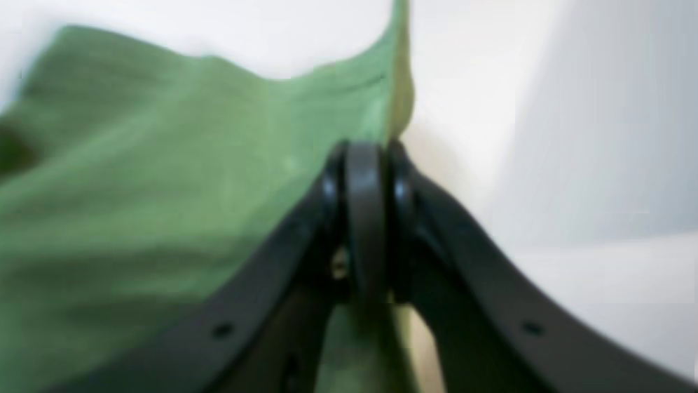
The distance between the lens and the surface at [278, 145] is 14.6 centimetres.
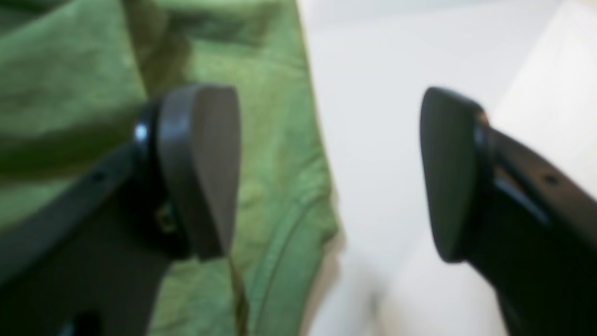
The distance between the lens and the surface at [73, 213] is 7.4 centimetres.
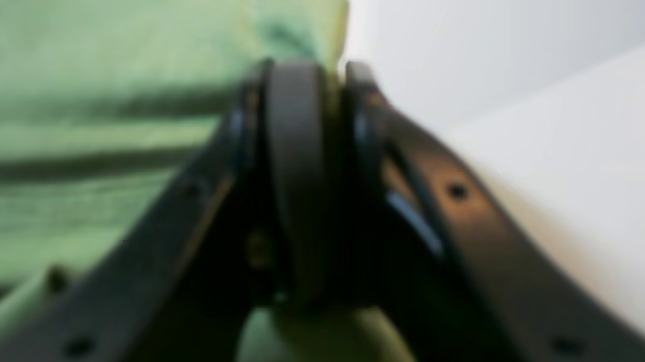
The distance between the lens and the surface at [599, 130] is 20.8 centimetres.
